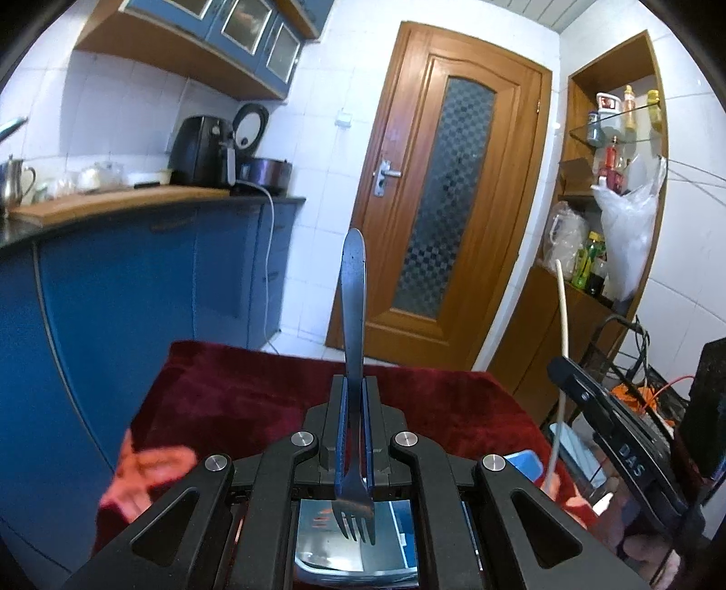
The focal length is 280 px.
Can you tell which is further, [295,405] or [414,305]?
[414,305]

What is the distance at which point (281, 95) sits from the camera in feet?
3.520

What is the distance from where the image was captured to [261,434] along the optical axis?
281 millimetres

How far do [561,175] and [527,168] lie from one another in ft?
0.613

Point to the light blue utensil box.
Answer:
(353, 544)

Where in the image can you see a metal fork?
(353, 318)

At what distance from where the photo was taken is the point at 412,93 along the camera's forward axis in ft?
3.377

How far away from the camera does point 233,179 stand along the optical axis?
0.862 m

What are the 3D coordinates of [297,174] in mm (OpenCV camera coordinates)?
(-305, -693, 1295)

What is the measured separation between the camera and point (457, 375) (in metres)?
0.488

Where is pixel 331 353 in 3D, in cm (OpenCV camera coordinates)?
(-14.5, 24.7, 157.2)

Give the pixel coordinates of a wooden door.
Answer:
[435,204]

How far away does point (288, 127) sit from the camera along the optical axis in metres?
1.198

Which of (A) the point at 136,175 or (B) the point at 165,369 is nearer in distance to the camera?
(B) the point at 165,369

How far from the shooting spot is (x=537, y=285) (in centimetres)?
105.3

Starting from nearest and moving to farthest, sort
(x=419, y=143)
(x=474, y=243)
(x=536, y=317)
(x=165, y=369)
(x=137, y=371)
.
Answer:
(x=165, y=369) < (x=137, y=371) < (x=536, y=317) < (x=419, y=143) < (x=474, y=243)

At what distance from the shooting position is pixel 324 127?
3.882 ft

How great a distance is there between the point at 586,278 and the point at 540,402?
500 mm

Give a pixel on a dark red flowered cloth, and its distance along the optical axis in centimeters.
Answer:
(235, 390), 33.1 centimeters

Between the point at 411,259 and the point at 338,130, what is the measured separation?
0.754 m

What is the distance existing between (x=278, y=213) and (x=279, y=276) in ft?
1.195
